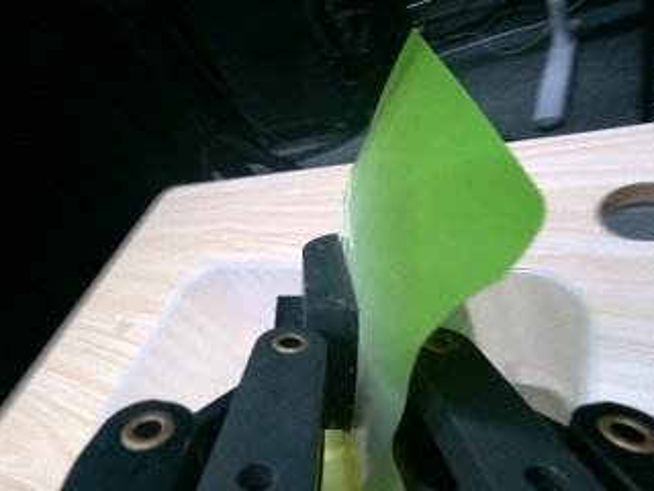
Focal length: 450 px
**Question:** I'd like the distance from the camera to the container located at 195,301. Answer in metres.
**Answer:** Its depth is about 0.294 m.

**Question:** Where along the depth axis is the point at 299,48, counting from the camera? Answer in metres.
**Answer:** It's about 1.439 m away.

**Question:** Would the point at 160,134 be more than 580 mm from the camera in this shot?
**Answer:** Yes

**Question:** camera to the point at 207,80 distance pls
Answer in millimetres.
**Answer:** I'd say 1480 mm.

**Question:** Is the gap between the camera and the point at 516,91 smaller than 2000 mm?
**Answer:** Yes

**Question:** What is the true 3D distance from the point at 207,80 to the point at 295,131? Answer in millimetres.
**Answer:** Roughly 362 mm in a straight line.

